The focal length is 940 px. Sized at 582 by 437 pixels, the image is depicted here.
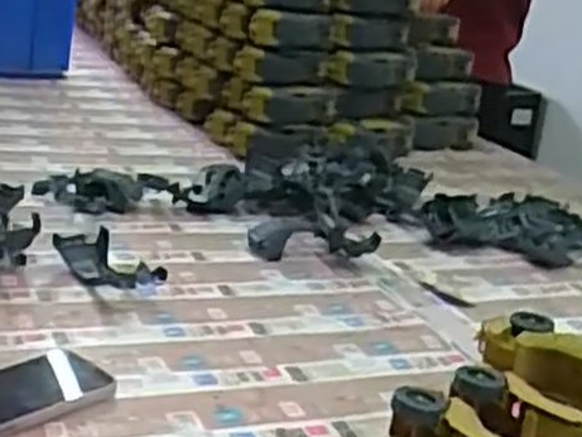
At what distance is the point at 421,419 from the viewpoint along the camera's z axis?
690mm

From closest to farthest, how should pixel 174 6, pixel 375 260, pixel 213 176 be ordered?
pixel 375 260 < pixel 213 176 < pixel 174 6

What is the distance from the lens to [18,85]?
73.56 inches

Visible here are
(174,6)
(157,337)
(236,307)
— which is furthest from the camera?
(174,6)

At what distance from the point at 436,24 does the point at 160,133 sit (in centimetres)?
57.1

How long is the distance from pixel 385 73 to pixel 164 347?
949 mm

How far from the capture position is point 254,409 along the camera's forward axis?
757mm

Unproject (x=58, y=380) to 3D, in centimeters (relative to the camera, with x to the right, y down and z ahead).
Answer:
(-18.1, 12.7, 72.6)

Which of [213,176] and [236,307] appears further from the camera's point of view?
[213,176]

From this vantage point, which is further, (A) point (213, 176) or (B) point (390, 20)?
(B) point (390, 20)

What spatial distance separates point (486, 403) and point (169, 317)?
0.330 meters

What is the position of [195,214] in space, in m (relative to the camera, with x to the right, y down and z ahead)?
(-0.132, -0.006, 1.279)

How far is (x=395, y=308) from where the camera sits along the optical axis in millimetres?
1005

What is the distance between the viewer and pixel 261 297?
1.010 m

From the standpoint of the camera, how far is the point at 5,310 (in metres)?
0.890

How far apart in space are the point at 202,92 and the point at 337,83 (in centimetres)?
24.8

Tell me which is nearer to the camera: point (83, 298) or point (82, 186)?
point (83, 298)

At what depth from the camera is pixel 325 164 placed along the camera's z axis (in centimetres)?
134.5

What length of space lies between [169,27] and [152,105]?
0.160 m

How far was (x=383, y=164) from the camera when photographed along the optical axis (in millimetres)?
1414

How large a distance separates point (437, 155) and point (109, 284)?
0.939 m

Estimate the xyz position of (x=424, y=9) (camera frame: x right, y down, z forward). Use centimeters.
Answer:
(25.3, -39.6, 178.0)

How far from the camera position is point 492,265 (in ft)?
3.906
